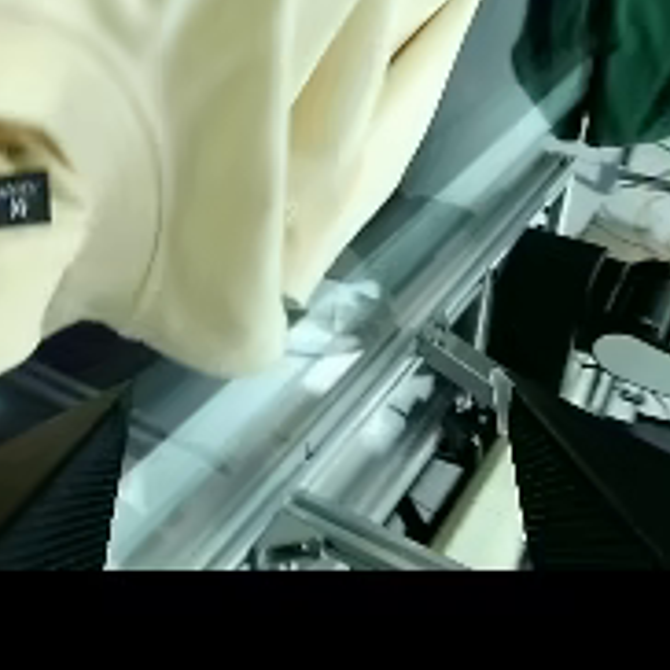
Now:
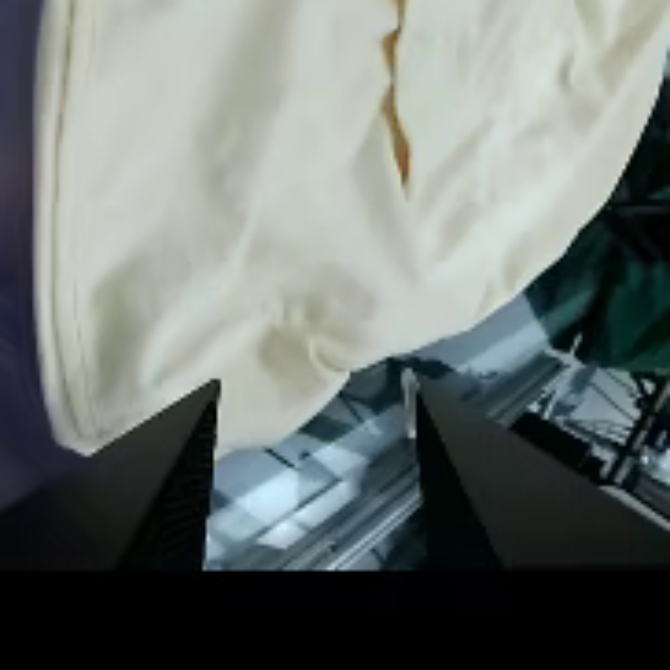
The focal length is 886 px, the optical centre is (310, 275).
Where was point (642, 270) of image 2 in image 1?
[636, 31]
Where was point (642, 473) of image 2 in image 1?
out of view
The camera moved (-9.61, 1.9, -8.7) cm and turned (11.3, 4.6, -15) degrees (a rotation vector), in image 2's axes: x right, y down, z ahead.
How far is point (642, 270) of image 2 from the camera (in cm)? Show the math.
Same point in image 1: (636, 31)
Lens distortion: small
With the camera's turn undone = (636, 31) rotated by (-11.3, -4.6, 15) degrees = (578, 292)
Shift in x = 578 − 642 = -64 px
Pixels from centre = 578 − 310 = 268 px
Depth = (focal length × move right − pixels from centre × move ahead) / shift = (886 × (-9.61) − 268 × (-8.7)) / (-64) = (-8514.46 − (-2331.6)) / (-64) = -6182.86 / (-64) = 96.6 cm
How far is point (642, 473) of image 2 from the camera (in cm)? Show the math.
Same point in image 1: out of view, so can't triangulate
Depth by eye ≈ 306.3 cm
